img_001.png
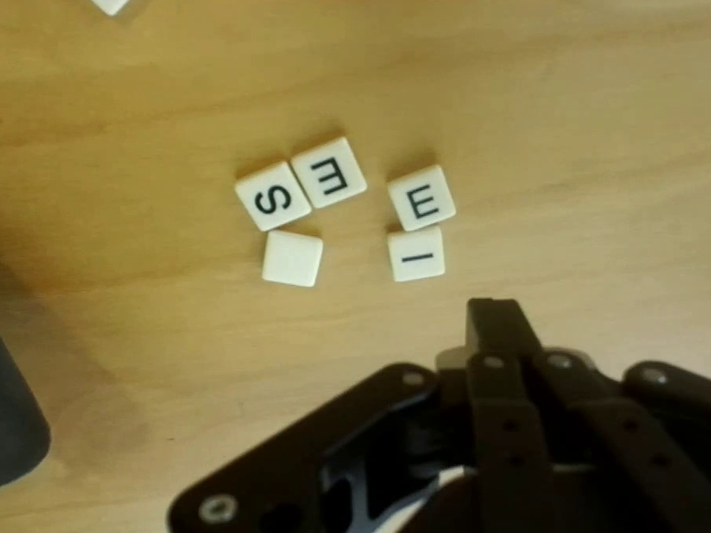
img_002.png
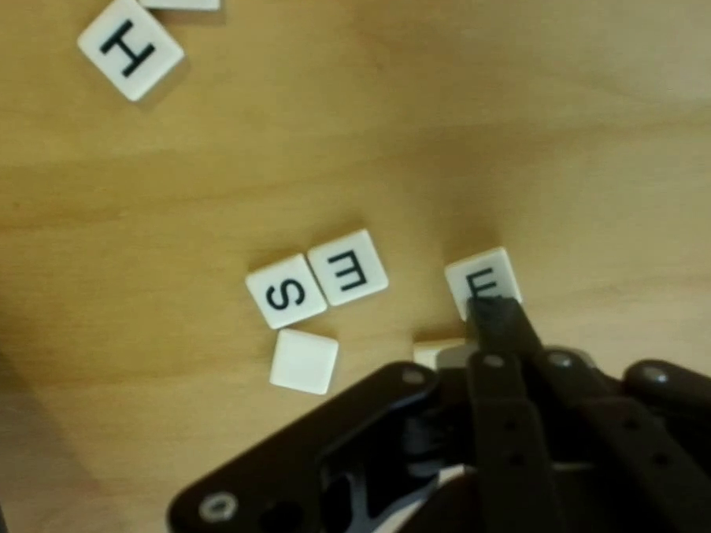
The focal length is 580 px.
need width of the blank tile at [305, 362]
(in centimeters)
about 1.9 centimeters
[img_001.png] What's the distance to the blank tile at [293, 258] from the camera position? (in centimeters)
about 19.7 centimeters
